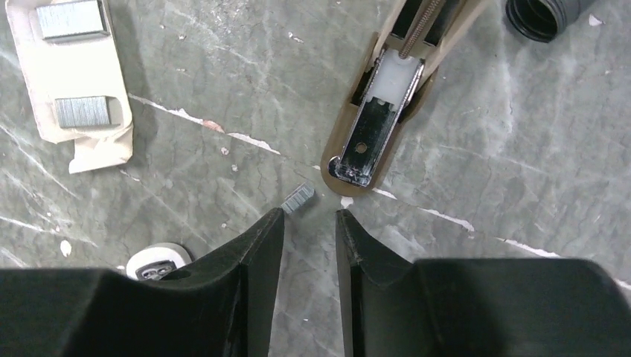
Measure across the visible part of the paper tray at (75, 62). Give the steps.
Actual size ≈ 3.8 cm
Edges: (28, 90), (121, 69)
Size in pixels = √((121 − 28)² + (90 − 69)²) = 95 px
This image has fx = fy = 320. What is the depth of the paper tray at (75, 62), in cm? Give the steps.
Distance from the camera = focal length × actual size / size in pixels = 320 × 3.8 / 95 = 12.8 cm
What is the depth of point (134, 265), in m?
0.151
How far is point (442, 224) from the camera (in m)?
0.153
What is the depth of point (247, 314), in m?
0.079
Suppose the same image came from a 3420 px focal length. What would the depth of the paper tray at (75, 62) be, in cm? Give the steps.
Distance from the camera = focal length × actual size / size in pixels = 3420 × 3.8 / 95 = 136.8 cm
